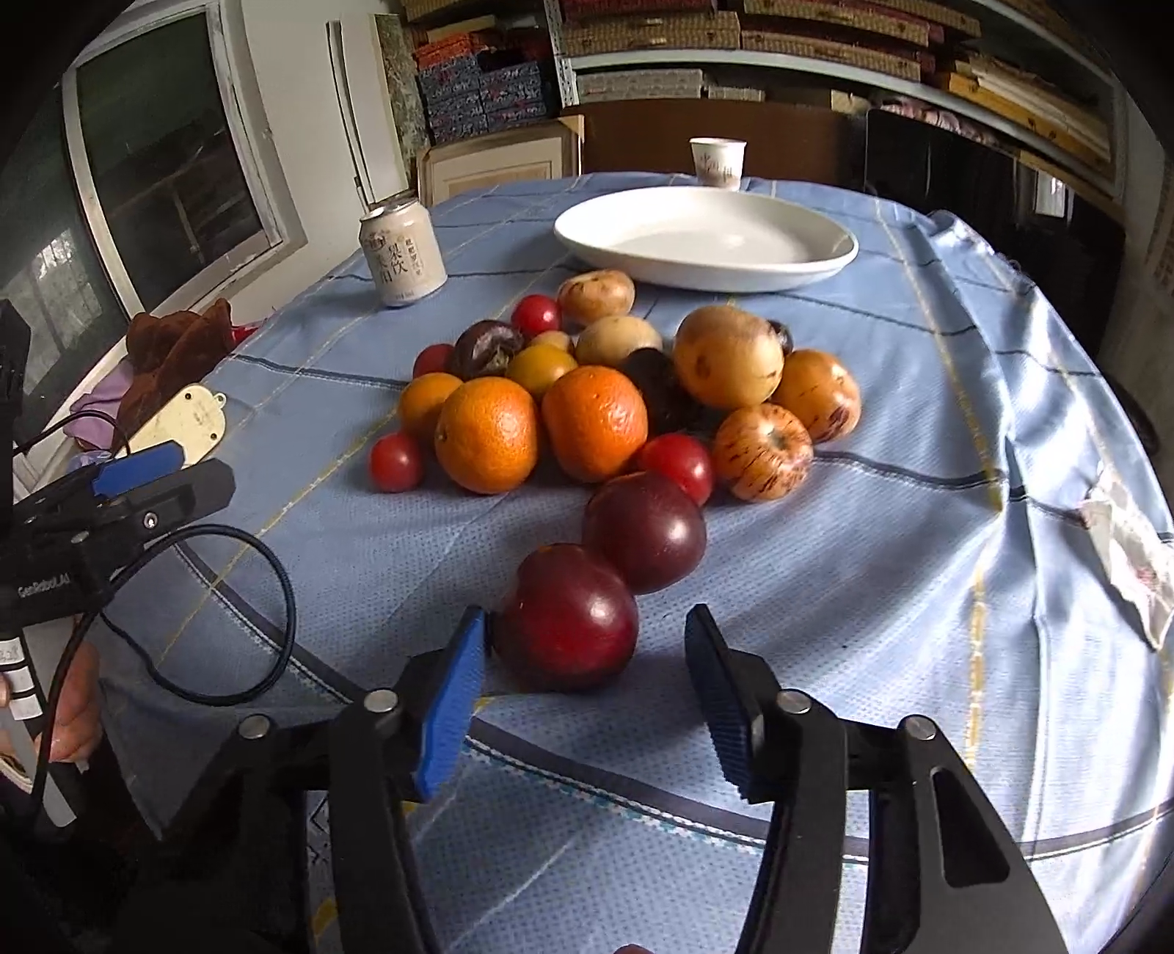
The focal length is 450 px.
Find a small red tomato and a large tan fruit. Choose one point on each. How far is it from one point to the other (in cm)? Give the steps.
Small red tomato: at (674, 455), depth: about 15.9 cm
Large tan fruit: at (727, 356), depth: about 15.8 cm
Gap across the image: about 4.3 cm
Depth gap = 15.9 - 15.8 = 0.1 cm
Distance = sqrt(gap across the image^2 + depth gap^2) = sqrt(4.3^2 + 0.1^2) = 4.3 cm
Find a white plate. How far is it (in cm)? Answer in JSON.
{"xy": [682, 236], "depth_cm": 36.4}
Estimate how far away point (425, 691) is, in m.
0.08
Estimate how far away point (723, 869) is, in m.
0.08
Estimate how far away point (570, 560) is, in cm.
11.5
